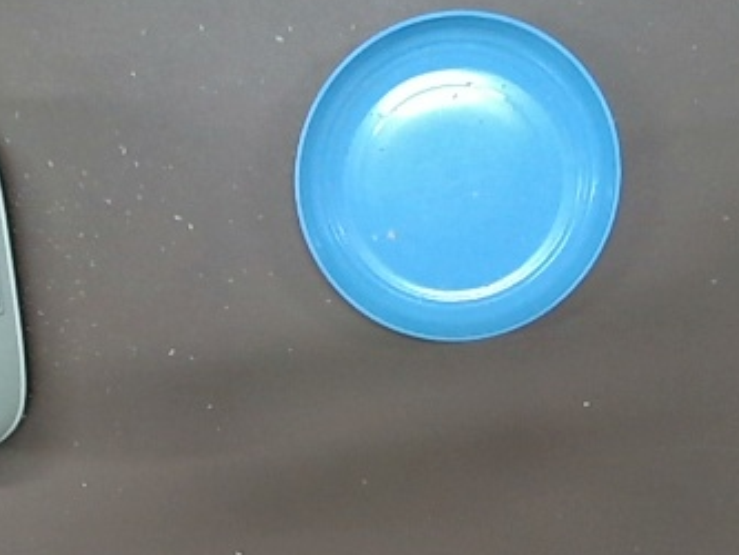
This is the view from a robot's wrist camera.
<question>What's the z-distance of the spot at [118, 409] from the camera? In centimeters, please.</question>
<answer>58.3 centimeters</answer>
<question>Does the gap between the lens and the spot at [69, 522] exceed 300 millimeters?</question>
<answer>yep</answer>
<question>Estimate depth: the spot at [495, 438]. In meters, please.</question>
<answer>0.588 meters</answer>
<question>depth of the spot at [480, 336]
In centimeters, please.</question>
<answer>54.9 centimeters</answer>
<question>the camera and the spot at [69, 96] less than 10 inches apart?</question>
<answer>nope</answer>
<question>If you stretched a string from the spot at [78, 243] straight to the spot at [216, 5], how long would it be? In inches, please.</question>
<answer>6.9 inches</answer>
